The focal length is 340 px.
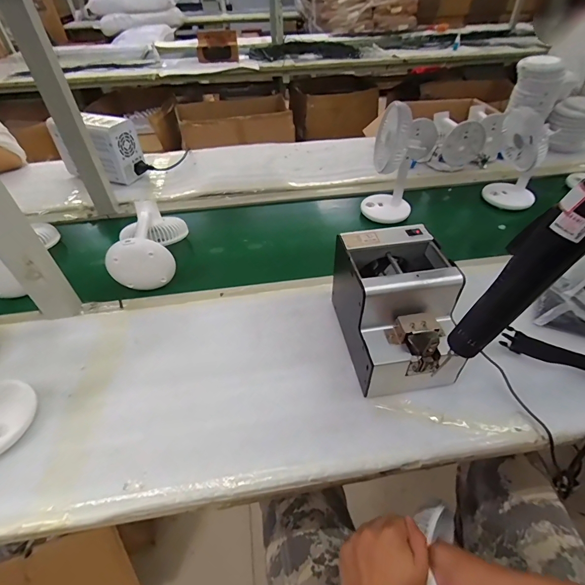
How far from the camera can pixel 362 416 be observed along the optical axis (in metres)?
0.433

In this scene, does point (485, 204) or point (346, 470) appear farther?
point (485, 204)

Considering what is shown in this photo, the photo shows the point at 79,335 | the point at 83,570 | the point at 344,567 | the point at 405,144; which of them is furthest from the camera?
the point at 83,570

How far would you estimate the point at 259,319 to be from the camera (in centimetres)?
56.1

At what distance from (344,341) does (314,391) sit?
0.090 meters

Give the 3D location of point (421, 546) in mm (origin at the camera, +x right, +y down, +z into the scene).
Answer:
(145, 286, 385)

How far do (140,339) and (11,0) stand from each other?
1.946 ft

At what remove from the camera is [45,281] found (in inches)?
20.17

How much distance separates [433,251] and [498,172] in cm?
66.9

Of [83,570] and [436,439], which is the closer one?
[436,439]

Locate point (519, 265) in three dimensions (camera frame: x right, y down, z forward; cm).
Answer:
(19.4, -2.3, 29.2)

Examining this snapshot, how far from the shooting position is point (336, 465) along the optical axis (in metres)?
0.394

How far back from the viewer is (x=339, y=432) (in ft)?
1.386

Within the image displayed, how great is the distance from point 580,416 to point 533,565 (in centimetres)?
20.4

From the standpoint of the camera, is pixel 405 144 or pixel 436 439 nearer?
pixel 436 439

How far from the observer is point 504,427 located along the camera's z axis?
423 mm

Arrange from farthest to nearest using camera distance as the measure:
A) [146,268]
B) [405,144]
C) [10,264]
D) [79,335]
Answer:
[405,144], [146,268], [79,335], [10,264]

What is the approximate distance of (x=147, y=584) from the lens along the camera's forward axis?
2.729ft

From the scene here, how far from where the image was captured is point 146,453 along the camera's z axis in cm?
41.0

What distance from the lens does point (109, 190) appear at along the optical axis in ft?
2.633

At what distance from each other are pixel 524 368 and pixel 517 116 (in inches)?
21.64

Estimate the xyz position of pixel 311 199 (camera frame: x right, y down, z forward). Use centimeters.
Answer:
(4.7, -23.6, 86.6)

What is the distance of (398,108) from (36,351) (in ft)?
2.419
